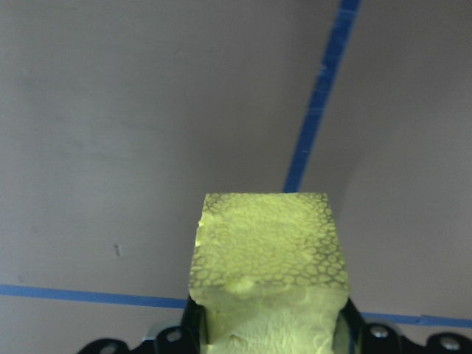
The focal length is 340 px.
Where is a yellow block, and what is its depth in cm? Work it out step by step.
Pixel: (269, 258)
Edges: (189, 273), (346, 273)
Span in pixels = 346 - 189 = 157 px
Actual span ≈ 5.8 cm
Distance from the camera = focal length · actual span / span in pixels = 340 · 5.8 / 157 = 12.6 cm
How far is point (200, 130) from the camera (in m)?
0.190
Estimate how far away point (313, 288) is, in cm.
12.0
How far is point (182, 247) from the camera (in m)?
0.227
